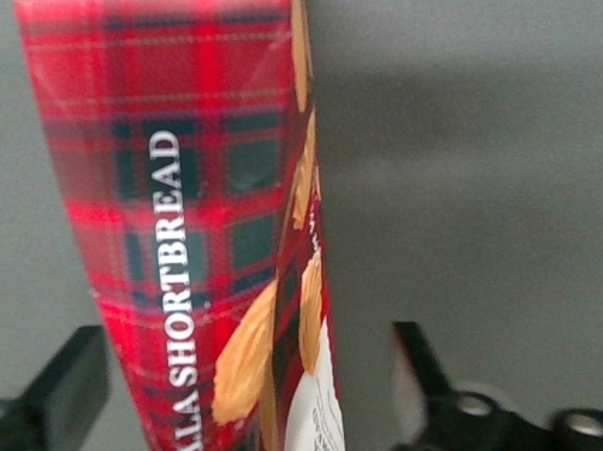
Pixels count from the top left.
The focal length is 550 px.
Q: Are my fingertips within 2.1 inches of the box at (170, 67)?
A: No
